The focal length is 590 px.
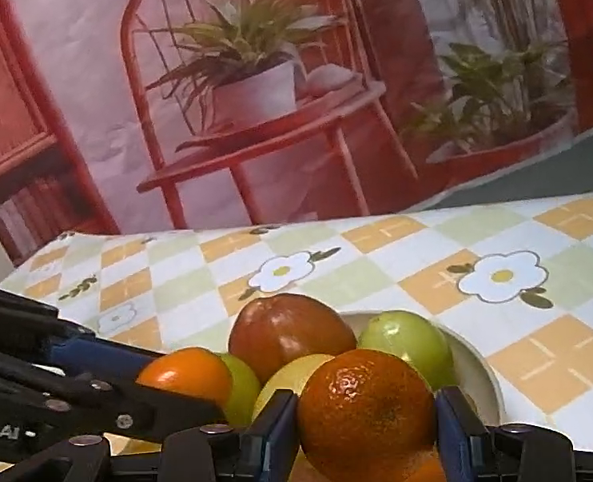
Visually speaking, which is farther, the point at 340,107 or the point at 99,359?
the point at 340,107

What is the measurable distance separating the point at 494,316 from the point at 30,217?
0.88 m

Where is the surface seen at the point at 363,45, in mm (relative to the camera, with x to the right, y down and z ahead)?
(112, -346, 1009)

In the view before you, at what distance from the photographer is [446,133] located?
1103 millimetres

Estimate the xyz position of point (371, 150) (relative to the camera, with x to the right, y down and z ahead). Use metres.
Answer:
(0.135, -0.166, 1.084)

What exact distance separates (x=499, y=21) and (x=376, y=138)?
0.34 m

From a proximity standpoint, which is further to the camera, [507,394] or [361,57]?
[361,57]

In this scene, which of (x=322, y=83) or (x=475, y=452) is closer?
(x=475, y=452)

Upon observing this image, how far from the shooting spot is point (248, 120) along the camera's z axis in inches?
39.94

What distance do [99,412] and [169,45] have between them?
2.851ft

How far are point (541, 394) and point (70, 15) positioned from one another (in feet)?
2.98

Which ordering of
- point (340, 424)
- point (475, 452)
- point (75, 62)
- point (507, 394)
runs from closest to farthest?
1. point (475, 452)
2. point (340, 424)
3. point (507, 394)
4. point (75, 62)

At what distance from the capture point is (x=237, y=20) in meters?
0.95

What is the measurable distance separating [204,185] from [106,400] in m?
0.89

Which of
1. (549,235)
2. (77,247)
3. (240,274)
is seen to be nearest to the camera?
(549,235)

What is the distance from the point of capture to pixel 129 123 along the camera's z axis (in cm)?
97.2

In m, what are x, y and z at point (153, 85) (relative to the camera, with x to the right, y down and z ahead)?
(-0.242, -0.258, 0.959)

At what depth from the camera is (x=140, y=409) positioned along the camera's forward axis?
18.3 cm

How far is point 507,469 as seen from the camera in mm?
92

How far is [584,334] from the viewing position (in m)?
0.28

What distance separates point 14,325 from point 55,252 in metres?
0.58

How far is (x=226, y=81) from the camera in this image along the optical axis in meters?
0.98

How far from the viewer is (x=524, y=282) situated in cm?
34.1
